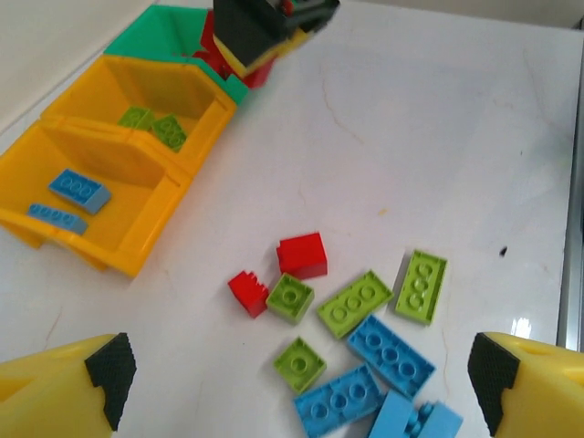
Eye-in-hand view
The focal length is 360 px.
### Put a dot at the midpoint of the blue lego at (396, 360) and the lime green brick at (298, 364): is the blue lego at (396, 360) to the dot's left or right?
right

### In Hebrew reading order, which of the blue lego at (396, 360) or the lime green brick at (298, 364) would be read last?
the lime green brick

